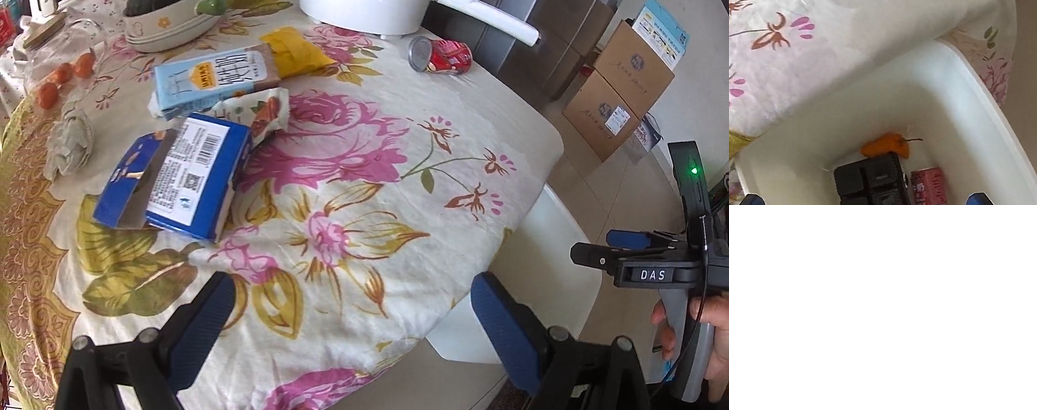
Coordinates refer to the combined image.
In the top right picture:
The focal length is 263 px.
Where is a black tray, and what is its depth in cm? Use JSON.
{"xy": [873, 191], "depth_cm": 40.6}
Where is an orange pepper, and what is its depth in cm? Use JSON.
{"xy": [886, 144], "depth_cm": 43.8}
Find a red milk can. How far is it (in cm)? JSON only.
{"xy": [929, 194], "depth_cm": 39.5}
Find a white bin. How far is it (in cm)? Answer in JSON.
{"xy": [1000, 118], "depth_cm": 20.1}
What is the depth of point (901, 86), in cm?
31.0
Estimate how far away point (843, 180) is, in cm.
42.2
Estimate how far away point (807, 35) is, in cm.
18.0
